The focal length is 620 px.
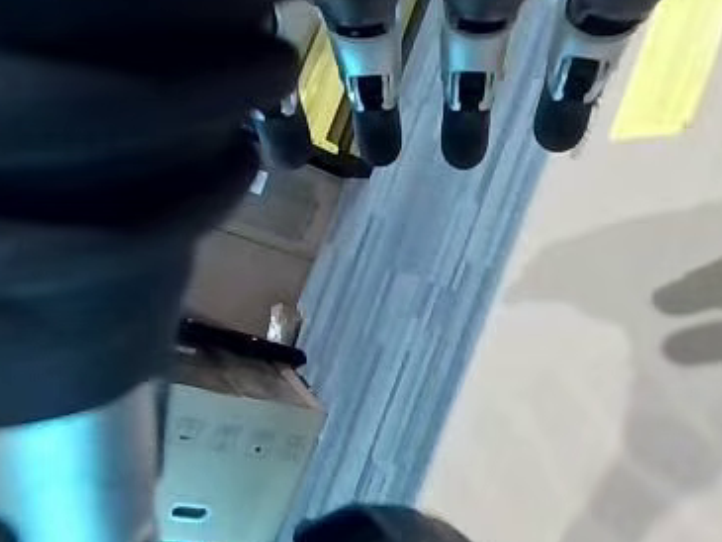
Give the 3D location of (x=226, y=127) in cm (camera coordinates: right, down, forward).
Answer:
(-1.4, -1.5, 6.3)

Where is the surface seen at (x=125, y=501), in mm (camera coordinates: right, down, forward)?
(-28, 27, 76)

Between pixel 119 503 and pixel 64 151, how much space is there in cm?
4.4

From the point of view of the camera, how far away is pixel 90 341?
6.2 cm

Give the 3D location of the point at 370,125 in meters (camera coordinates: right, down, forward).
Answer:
(0.003, -0.042, 0.180)

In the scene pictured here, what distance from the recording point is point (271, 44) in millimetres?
64

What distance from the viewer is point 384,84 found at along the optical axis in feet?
0.540

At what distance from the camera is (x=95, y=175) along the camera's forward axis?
0.056 m

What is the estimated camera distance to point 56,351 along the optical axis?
61 mm

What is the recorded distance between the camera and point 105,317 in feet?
0.203

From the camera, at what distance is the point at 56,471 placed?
0.222ft

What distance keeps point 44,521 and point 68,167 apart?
0.041 meters

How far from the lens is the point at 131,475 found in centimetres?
7.5

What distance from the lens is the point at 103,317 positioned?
62mm

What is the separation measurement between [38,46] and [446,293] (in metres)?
1.109
